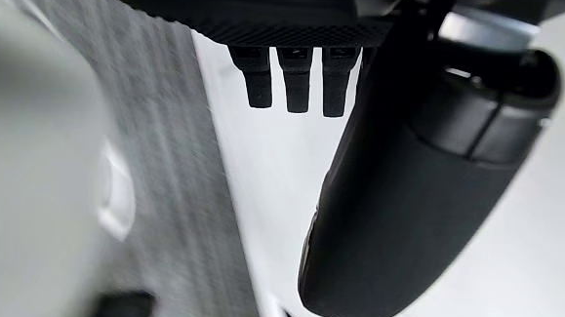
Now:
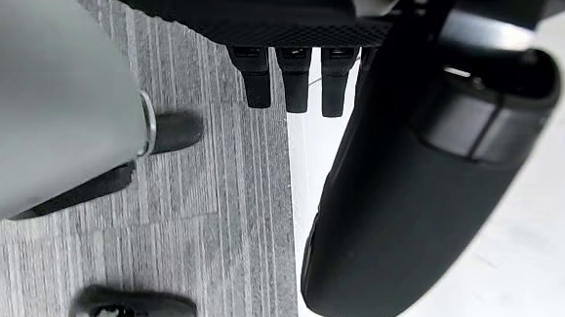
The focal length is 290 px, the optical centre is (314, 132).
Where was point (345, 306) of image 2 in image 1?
on the gripper
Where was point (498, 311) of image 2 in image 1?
hidden
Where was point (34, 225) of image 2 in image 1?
out of view
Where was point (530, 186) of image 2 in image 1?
hidden
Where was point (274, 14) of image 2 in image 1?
on the gripper
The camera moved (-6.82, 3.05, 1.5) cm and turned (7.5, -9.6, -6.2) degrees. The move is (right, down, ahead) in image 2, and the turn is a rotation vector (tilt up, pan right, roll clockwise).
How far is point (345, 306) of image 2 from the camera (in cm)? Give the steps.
Same point in image 1: it moves with the camera, so can't triangulate
Estimated depth ≈ 8.0 cm
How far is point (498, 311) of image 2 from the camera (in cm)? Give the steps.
Same point in image 1: hidden, so can't triangulate
Estimated depth ≈ 22.2 cm
